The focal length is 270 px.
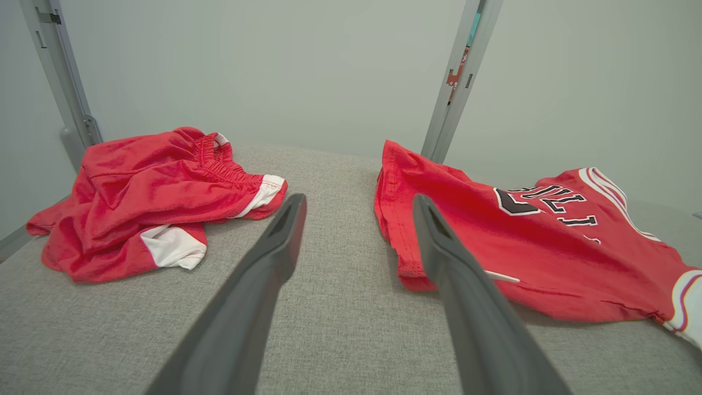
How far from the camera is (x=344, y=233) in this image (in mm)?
281

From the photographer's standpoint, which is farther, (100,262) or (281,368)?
(100,262)

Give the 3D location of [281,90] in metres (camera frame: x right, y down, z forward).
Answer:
(-0.181, -0.258, 0.698)

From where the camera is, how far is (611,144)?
738 millimetres

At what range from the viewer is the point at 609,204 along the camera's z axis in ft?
1.114

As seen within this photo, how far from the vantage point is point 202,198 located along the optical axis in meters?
0.251

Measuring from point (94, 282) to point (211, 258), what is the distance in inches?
3.41

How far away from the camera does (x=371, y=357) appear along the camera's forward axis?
18.6cm

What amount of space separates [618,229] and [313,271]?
380 mm

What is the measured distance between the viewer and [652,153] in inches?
29.38

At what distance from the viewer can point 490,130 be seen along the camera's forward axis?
734mm

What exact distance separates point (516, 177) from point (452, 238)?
2.775 feet

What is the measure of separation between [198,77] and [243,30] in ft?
0.572

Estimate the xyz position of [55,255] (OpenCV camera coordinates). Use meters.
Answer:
(-0.236, 0.054, 0.202)

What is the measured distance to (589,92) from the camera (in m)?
0.671

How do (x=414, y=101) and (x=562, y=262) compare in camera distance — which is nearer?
(x=562, y=262)

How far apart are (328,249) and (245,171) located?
0.180 m

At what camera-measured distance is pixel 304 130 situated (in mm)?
753

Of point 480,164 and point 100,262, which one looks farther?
point 480,164

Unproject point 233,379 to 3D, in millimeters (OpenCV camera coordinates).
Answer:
(-24, 39, 53)

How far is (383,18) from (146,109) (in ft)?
2.231

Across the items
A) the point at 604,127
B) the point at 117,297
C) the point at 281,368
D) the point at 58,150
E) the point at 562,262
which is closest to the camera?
the point at 281,368

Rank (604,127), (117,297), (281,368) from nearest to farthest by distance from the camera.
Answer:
(281,368)
(117,297)
(604,127)
